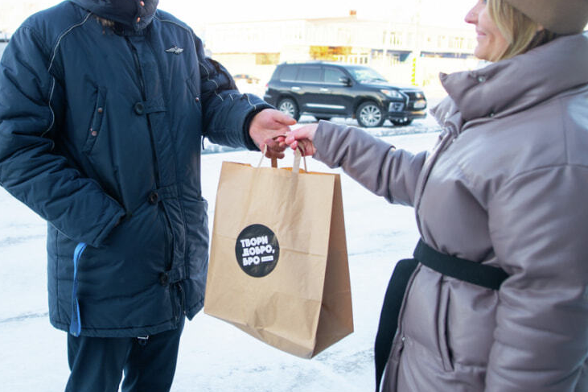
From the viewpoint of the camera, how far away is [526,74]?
1.27 metres

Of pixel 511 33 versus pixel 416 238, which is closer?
pixel 511 33

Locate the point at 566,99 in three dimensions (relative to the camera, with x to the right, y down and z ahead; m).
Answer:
(0.53, -0.19, 1.27)

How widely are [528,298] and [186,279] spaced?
1.16 metres

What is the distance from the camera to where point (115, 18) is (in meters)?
1.85

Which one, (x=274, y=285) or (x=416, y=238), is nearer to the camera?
(x=274, y=285)

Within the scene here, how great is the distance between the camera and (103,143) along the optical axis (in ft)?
5.94

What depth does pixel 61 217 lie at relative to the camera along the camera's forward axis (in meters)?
1.71

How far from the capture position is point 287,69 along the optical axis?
1554cm

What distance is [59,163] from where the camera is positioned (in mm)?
1730

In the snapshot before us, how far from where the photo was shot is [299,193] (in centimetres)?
182

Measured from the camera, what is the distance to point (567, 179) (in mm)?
1155

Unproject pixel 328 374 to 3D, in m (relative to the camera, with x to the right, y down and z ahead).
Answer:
(0.16, 0.88, 3.13)

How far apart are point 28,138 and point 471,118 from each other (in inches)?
47.3

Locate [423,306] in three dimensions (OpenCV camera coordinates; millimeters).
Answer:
(288, 247, 1448)

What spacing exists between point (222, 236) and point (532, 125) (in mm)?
985

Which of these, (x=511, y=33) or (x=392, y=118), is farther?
(x=392, y=118)

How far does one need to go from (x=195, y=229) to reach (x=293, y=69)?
542 inches

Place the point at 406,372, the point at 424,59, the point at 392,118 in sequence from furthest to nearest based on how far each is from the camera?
the point at 424,59 > the point at 392,118 > the point at 406,372

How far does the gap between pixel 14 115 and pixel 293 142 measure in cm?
87

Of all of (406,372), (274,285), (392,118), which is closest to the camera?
(406,372)

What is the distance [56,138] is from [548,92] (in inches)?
53.8

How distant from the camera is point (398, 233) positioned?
5.60 metres
